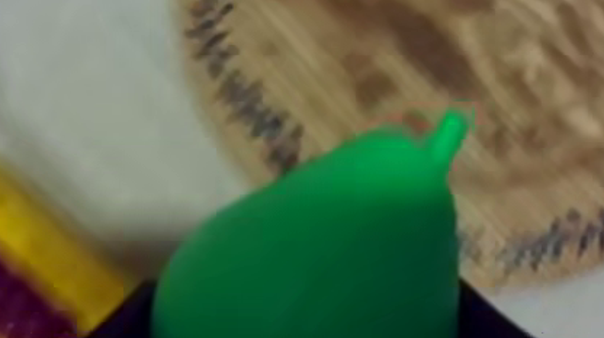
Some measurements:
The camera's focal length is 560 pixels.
Identify the one closer to the camera: the board seen at [497, 44] or pixel [37, 279].
pixel [37, 279]

